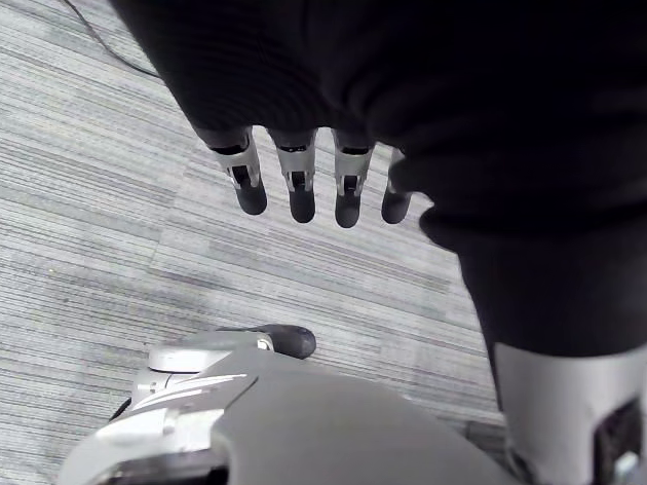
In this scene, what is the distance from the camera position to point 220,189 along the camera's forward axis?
0.600 meters

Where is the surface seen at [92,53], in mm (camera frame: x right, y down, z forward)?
(-423, -346, 597)

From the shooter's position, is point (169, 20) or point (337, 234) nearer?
point (169, 20)

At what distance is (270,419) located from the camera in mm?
87

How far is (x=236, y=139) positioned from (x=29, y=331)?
0.569 m

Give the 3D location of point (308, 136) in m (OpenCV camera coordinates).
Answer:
(-0.005, -0.044, 0.132)

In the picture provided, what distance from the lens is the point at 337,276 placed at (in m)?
0.614

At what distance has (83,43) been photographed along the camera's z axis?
597 mm

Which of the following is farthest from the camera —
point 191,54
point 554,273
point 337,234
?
point 337,234

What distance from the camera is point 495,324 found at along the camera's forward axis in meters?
0.067

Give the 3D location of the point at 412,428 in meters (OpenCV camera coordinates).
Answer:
(0.025, 0.053, 0.084)

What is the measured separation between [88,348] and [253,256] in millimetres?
291

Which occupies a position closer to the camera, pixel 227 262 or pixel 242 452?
pixel 242 452

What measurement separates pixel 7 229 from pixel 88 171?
14.7 centimetres

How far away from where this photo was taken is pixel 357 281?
62.4 cm

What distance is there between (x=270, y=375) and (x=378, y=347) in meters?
0.527

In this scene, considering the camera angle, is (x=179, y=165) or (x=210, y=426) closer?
(x=210, y=426)

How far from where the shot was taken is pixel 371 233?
0.658 m

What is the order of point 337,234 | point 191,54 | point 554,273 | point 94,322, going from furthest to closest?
1. point 337,234
2. point 94,322
3. point 191,54
4. point 554,273

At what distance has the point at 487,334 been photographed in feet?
0.234

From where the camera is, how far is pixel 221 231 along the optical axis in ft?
1.901

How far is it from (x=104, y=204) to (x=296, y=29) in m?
0.599

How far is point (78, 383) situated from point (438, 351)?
64.4 cm
